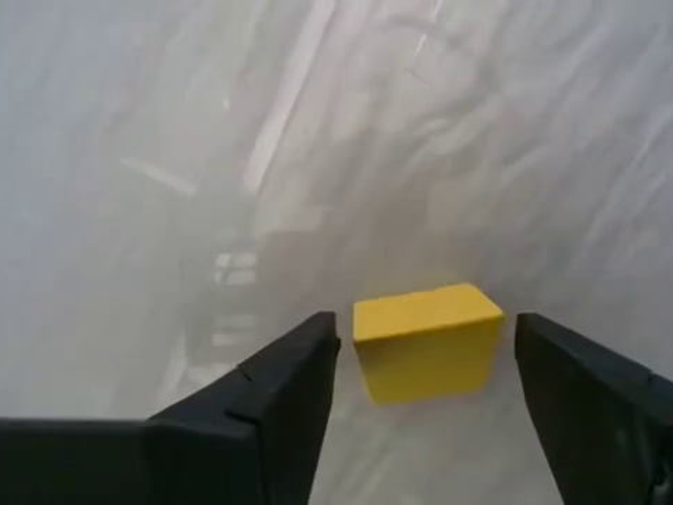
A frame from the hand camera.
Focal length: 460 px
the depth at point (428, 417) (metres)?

~0.115 meters

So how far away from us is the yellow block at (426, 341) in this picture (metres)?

~0.096 meters

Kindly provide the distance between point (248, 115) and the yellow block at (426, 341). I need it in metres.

~0.065 meters

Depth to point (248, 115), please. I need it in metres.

~0.107 meters

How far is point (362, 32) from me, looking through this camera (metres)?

~0.103 meters

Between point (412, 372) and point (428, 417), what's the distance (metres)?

~0.021 meters

